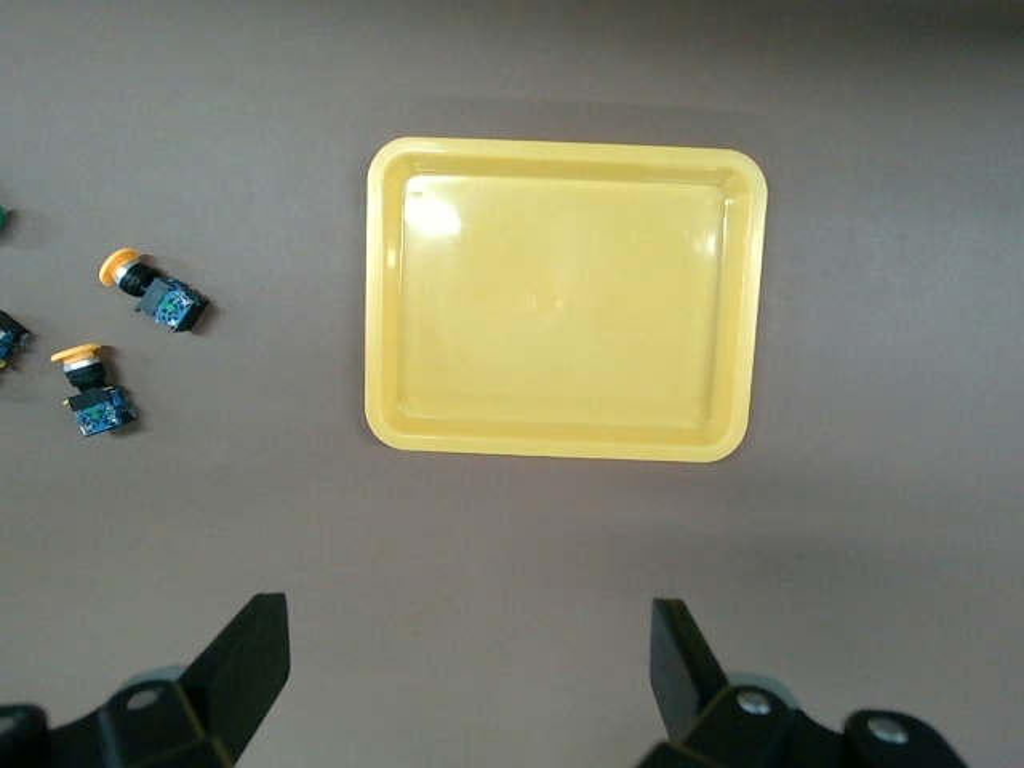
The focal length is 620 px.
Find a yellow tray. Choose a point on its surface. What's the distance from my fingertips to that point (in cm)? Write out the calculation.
Where the fingertips would meet: pixel (475, 611), depth ≈ 16.4 cm
Yellow tray: pixel (564, 288), depth ≈ 55.5 cm
Ahead = object depth - fingertip depth = 55.5 - 16.4 = 39.1 cm
Right of the fingertips ≈ 5.4 cm
Down from the fingertips ≈ -14.7 cm
Distance = √(ahead² + right² + down²) = √(39.1² + 5.4² + (-14.7)²) = 42.1 cm
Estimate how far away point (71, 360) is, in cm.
54.0
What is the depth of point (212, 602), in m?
0.594
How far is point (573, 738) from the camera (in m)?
0.606
